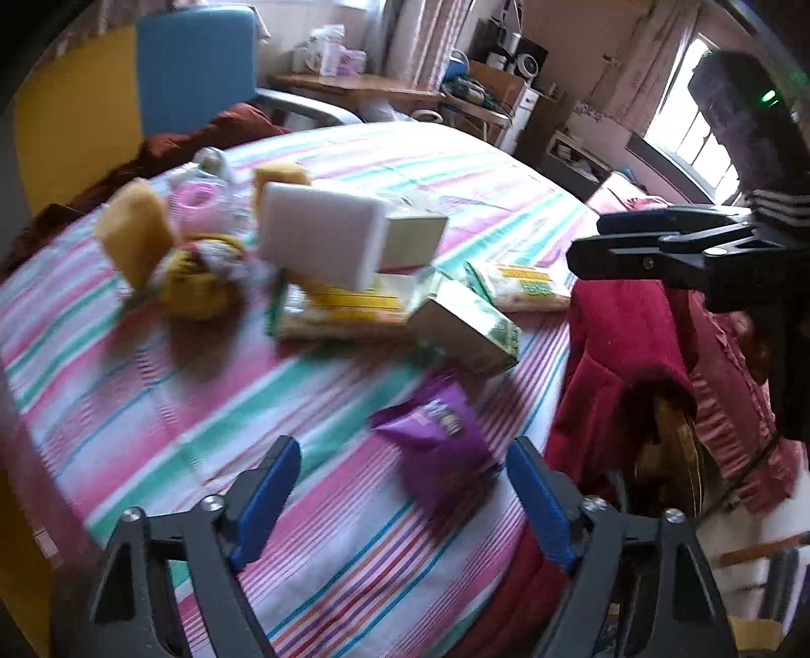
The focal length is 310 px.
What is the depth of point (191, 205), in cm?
16.3
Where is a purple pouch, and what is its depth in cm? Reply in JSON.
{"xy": [434, 428], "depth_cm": 14.1}
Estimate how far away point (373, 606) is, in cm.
11.1
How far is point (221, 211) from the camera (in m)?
0.177
